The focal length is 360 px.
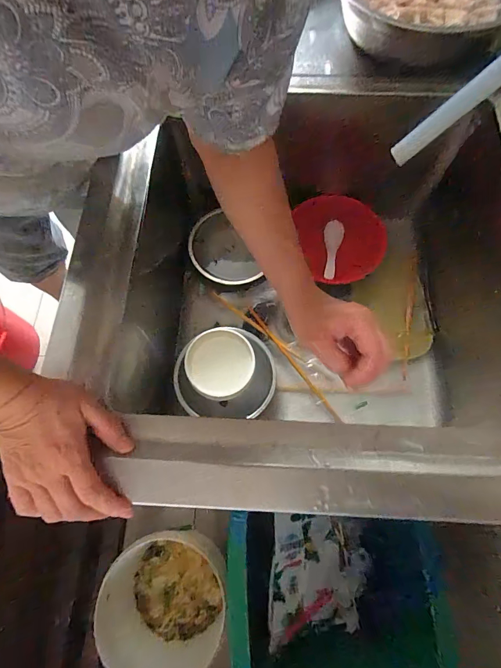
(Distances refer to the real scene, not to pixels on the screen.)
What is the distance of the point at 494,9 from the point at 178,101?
0.567m

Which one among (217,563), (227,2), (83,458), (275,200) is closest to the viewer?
(227,2)

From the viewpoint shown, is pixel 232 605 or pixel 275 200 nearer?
pixel 275 200

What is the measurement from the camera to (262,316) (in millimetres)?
650

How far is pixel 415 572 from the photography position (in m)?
0.671

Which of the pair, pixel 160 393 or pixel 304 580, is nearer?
pixel 160 393

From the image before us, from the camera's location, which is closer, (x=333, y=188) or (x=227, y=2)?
(x=227, y=2)

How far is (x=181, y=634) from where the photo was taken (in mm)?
869

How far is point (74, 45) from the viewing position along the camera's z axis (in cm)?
19.4

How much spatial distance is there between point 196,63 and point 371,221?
0.514 meters

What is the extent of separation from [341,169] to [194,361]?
444mm

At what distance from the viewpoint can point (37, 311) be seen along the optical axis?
4.187 feet

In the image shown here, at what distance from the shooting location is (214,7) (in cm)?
21.3

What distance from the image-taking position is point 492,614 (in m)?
0.554

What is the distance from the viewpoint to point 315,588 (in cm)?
69.0

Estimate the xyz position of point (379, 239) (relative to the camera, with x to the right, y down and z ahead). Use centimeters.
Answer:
(24.3, -17.9, 67.5)

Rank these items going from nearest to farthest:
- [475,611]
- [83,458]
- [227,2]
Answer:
1. [227,2]
2. [83,458]
3. [475,611]

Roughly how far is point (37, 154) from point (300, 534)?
0.718m

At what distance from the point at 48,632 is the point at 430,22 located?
1316 millimetres

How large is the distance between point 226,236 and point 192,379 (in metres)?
0.283

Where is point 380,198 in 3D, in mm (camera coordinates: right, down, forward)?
(242, -250, 664)

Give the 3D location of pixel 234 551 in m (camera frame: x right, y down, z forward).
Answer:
(-0.026, 0.358, 0.589)

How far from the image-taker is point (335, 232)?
0.691 metres
